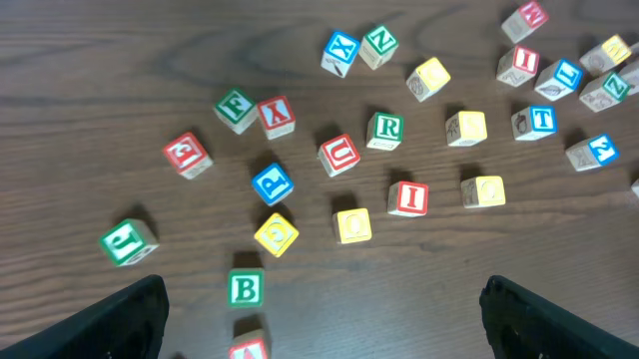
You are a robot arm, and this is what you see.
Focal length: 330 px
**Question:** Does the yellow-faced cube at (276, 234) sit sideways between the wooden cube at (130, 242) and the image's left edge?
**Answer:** no

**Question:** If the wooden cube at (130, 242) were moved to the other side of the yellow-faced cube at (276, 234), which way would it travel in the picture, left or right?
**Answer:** right

